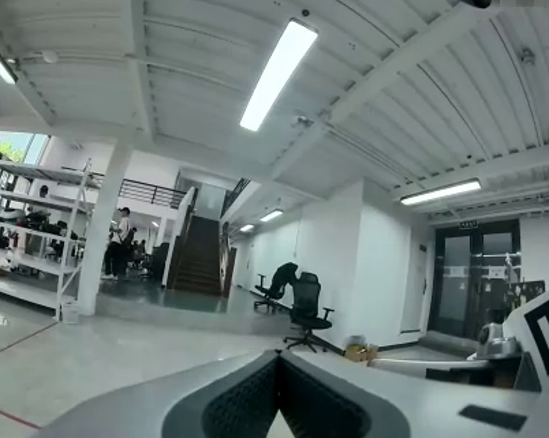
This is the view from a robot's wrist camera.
(1) Say whether the staircase at x=200, y=257 is located less than 9 m from the camera that shot this.
A: No B: Yes
Solution: B: Yes
(2) Is it the surface at x=175, y=123 or the surface at x=230, y=284 that's closer to the camera?
A: the surface at x=230, y=284 B: the surface at x=175, y=123
Solution: B: the surface at x=175, y=123
(3) Depth estimate for the black office chair at x=306, y=309, please.
A: 5.79 m B: 1.37 m C: 2.82 m
Solution: C: 2.82 m
(4) Which is the far one, the surface at x=205, y=270 or the surface at x=353, y=118?
A: the surface at x=353, y=118 B: the surface at x=205, y=270
Solution: B: the surface at x=205, y=270
(5) How far off is the surface at x=85, y=270 from whoever took this picture?
A: 2.15 m B: 4.16 m
Solution: A: 2.15 m
(6) Is the surface at x=258, y=186 nearer to the point the photo was taken from than the surface at x=373, y=232?
A: Yes B: No
Solution: B: No
